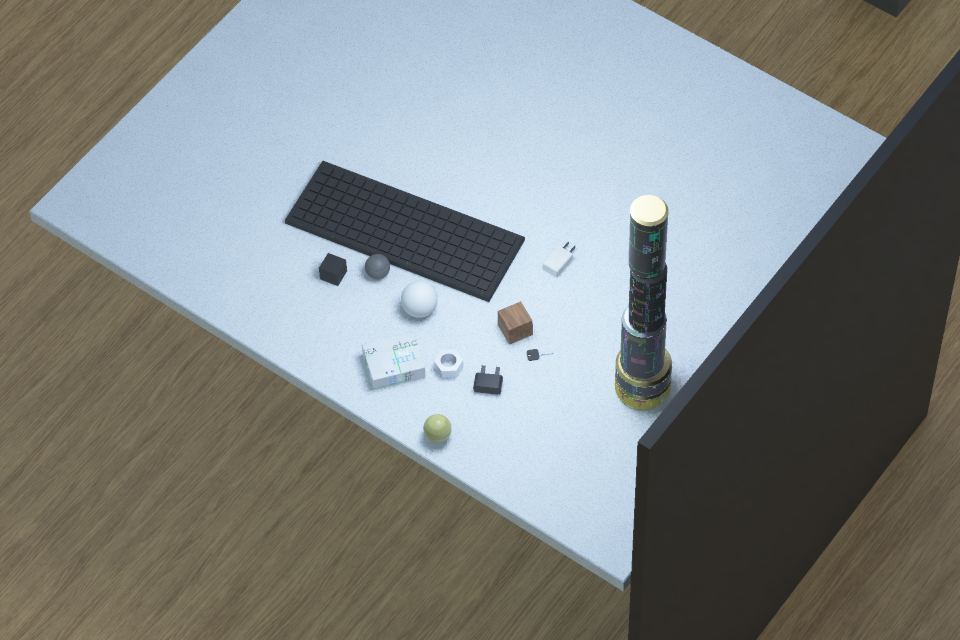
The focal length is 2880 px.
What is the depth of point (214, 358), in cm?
527.5
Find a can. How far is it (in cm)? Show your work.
Pixel: (648, 236)
Edge pixels: (629, 235), (666, 237)
Size in pixels = sqrt((666 - 629)^2 + (237 - 235)^2) = 37 px
Actual size: about 5.1 cm
Depth = focal length * actual size / size in pixels = 2880 * 5.1 / 37 = 397.0 cm
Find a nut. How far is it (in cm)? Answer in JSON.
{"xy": [448, 357], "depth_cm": 440.8}
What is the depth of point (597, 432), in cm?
433.8
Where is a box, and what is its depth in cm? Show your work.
Pixel: (393, 360)
Edge pixels: (367, 367), (420, 354)
Size in pixels = sqrt((420 - 367)^2 + (367 - 354)^2) = 55 px
Actual size: about 8.4 cm
Depth = focal length * actual size / size in pixels = 2880 * 8.4 / 55 = 439.9 cm
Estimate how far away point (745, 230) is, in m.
4.541
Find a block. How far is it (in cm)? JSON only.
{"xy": [333, 269], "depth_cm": 447.6}
